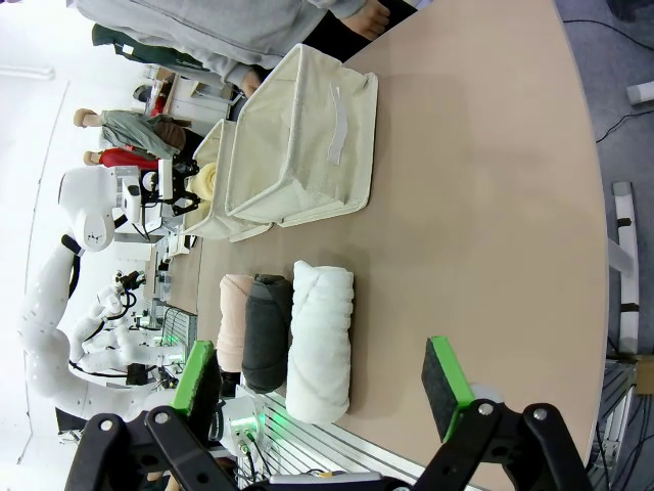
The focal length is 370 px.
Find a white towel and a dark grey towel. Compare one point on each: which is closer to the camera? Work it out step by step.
White towel: at (319, 355), depth ≈ 45.8 cm
Dark grey towel: at (269, 306), depth ≈ 61.3 cm
Comparison: 45.8 < 61.3
Answer: white towel
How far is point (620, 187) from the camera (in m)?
0.87
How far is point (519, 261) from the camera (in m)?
0.31
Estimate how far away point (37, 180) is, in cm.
371.6
